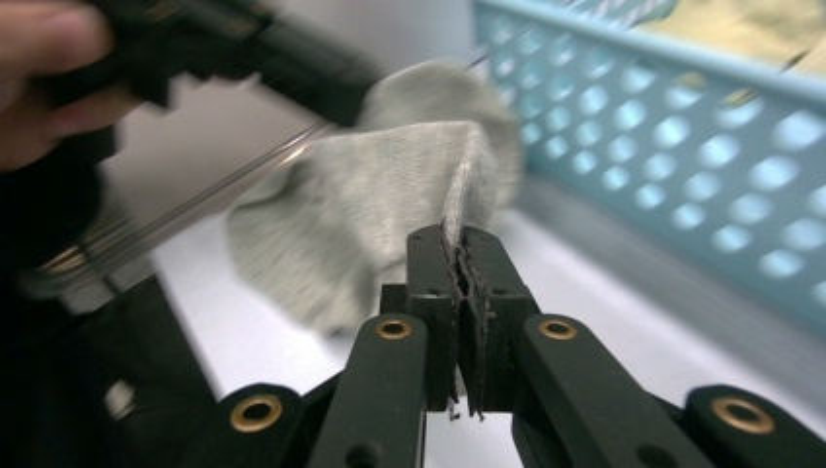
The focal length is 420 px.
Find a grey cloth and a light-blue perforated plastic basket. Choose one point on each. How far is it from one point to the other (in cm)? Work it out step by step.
Grey cloth: pixel (402, 176), depth ≈ 15.4 cm
Light-blue perforated plastic basket: pixel (675, 131), depth ≈ 13.6 cm
Gap across the image ≈ 8.9 cm
Depth gap = 15.4 − 13.6 = 1.8 cm
Straight-line distance = √(gap across the image² + depth gap²) = √(8.9² + 1.8²) = 9.1 cm
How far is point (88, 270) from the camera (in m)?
0.216
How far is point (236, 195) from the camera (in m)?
0.239
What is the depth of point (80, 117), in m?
0.169
